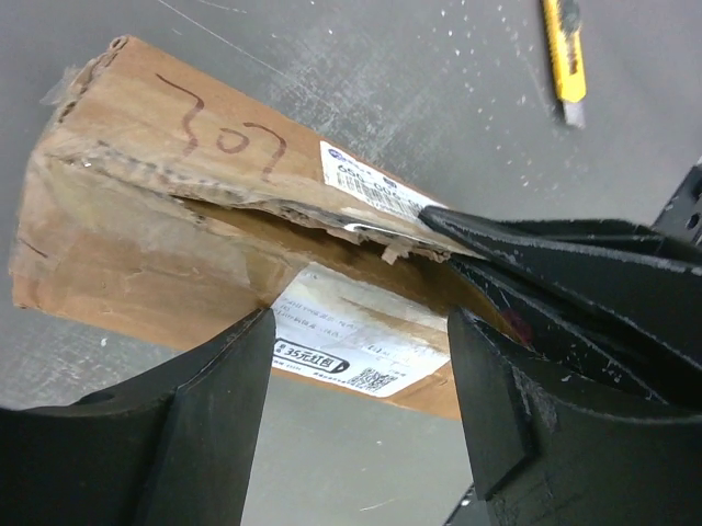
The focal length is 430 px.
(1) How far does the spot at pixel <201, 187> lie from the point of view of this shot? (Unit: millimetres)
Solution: about 117 millimetres
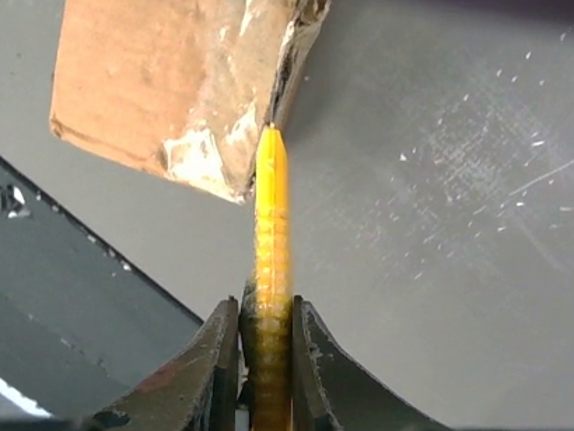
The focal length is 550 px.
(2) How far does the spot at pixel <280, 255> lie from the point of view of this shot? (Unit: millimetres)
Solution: about 139 millimetres
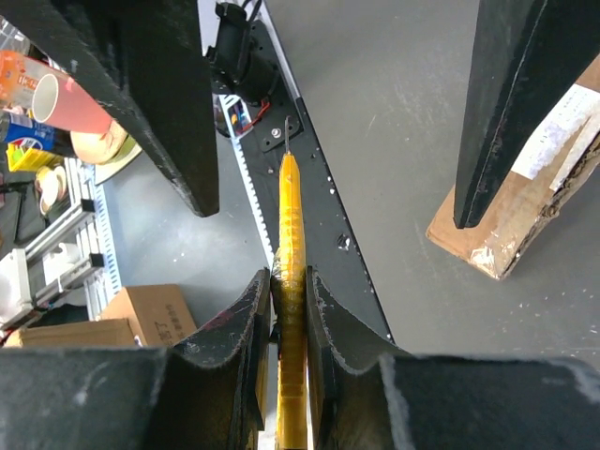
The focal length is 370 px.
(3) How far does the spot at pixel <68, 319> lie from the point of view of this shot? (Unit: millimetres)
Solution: about 790 millimetres
